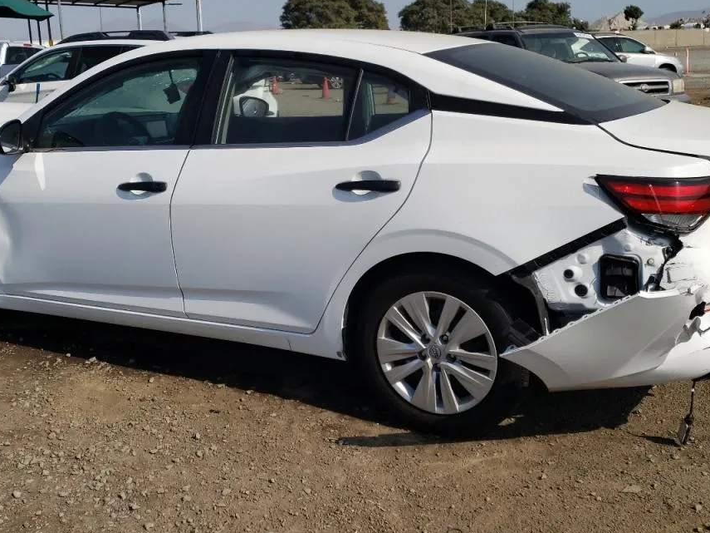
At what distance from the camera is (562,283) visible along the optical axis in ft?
11.7

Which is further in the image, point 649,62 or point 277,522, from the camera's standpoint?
point 649,62

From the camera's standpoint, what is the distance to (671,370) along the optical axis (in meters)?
3.61

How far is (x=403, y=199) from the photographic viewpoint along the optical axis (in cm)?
381

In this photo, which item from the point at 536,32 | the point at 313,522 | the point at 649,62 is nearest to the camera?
the point at 313,522

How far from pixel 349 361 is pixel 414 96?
1.22 meters

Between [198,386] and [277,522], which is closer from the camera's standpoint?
[277,522]

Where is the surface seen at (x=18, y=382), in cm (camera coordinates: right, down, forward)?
(-175, 60, 475)

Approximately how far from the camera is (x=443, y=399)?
394cm

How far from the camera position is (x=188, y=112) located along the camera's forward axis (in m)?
4.42

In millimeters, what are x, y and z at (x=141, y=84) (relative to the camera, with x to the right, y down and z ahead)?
(-1107, -943, 4735)

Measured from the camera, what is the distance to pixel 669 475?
3.70 metres

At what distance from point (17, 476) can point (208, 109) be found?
185 centimetres

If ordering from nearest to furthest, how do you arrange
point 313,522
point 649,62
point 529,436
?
point 313,522 < point 529,436 < point 649,62

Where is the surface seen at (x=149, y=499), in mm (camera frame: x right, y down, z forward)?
(-795, 901, 3569)

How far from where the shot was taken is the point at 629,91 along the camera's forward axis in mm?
4413

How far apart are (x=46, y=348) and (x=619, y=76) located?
37.1 ft

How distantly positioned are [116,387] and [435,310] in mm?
1805

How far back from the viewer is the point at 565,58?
49.7 ft

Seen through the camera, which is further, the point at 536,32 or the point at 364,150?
the point at 536,32

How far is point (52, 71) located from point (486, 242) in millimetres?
10077

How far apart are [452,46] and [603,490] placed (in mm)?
2094

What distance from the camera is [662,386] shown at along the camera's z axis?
4.62 metres
